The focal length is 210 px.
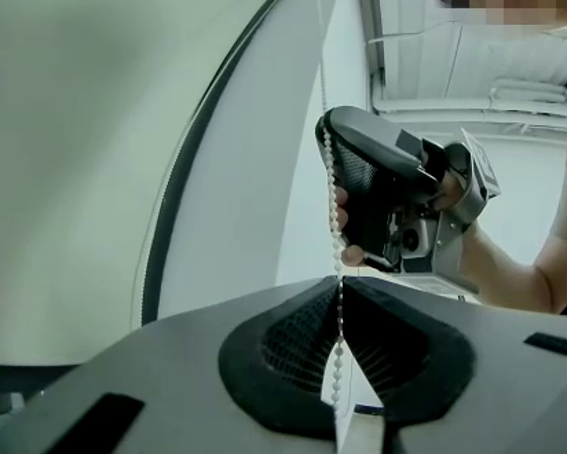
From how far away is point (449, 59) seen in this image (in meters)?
0.97

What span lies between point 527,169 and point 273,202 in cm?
241.5

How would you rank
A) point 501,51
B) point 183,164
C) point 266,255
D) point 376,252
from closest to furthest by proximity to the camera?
point 376,252
point 266,255
point 183,164
point 501,51

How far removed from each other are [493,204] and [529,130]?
3.042 ft

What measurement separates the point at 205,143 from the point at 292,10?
48.6 centimetres

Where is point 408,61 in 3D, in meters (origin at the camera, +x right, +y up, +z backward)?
(0.972, 1.347, -1.149)

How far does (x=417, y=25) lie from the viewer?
816mm

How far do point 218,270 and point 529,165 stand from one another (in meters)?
2.53

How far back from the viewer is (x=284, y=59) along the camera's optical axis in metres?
0.36

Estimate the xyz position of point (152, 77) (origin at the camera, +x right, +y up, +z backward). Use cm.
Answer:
(-23.5, 22.9, -28.0)

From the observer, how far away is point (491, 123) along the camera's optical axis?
118.4 centimetres

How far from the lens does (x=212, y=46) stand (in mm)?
353

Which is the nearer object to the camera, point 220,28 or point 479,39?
point 220,28

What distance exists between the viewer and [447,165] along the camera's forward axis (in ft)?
0.43

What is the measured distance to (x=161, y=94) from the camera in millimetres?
308

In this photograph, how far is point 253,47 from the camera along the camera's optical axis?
0.43m

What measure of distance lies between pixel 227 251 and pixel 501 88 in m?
2.21

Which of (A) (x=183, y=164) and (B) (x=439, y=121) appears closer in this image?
(A) (x=183, y=164)

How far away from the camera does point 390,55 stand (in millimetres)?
1015

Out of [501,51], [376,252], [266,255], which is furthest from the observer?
[501,51]

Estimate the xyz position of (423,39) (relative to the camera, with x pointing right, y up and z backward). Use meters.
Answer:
(0.970, 1.366, -0.900)

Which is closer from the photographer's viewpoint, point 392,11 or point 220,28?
point 220,28

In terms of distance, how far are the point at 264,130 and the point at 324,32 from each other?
0.901 ft
